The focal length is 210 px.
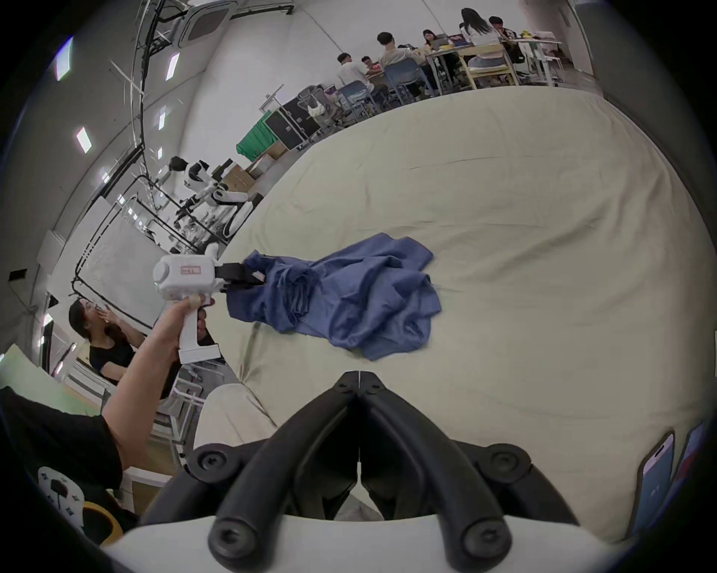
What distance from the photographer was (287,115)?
3754 mm

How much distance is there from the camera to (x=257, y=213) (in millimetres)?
1081

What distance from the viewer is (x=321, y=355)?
0.34m

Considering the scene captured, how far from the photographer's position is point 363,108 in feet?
9.50

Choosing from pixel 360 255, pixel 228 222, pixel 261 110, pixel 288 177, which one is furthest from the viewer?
pixel 261 110

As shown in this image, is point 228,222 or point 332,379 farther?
point 228,222

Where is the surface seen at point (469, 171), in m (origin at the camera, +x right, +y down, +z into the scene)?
(0.239, -0.250, 0.373)

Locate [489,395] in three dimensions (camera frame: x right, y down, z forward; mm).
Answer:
(144, 119, 185)

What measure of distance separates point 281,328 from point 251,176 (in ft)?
25.76

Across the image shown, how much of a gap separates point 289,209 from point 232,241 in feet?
1.90

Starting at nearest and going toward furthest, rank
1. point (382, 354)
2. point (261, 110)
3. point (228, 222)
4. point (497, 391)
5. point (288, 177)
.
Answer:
point (497, 391)
point (382, 354)
point (288, 177)
point (228, 222)
point (261, 110)

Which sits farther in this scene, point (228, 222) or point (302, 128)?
point (302, 128)

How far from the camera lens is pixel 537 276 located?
21.3cm

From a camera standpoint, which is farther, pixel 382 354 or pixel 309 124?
pixel 309 124

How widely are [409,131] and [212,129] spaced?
9.35 meters

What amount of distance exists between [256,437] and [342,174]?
2.591 ft

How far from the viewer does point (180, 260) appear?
28.6cm

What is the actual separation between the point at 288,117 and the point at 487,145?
17.642ft

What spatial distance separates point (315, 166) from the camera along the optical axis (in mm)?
943

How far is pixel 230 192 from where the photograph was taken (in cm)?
222.9

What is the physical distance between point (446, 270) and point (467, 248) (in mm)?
49

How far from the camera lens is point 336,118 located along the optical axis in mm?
3026

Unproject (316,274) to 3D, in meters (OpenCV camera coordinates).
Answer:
(-0.079, -0.024, 0.399)
